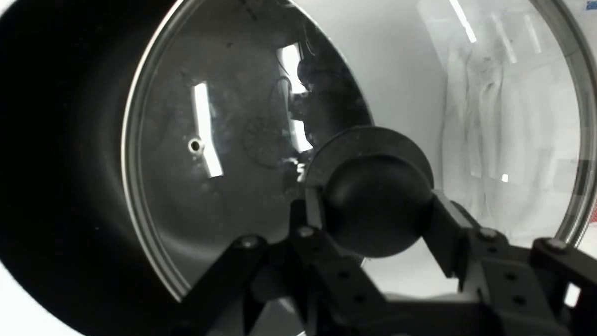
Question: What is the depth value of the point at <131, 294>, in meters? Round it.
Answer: approx. 0.29 m

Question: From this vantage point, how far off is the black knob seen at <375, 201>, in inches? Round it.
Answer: approx. 6 in

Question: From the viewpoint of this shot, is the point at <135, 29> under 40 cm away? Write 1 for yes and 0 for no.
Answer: 1

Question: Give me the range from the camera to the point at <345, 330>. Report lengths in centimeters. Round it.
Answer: approx. 8 cm

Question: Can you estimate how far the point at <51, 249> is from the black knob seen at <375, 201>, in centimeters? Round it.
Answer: approx. 25 cm

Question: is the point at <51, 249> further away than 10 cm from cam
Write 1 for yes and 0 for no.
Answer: 1

